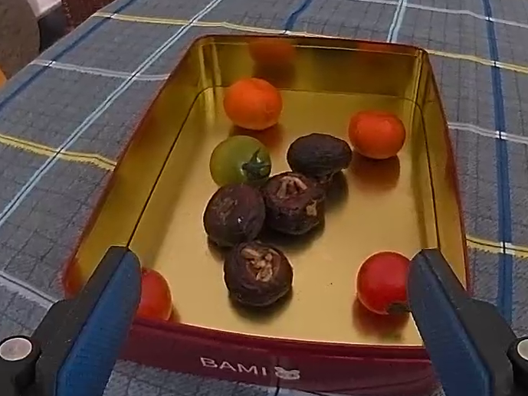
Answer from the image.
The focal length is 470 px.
Prompt: Does the dark purple fruit located at 259,273 need to move down or up in the image so that it reaches the green fruit located at 241,158?
Response: Up

Prompt: Is the dark purple fruit located at 259,273 too wide for the jaws at an opening of 0.82 inches?
Response: Yes

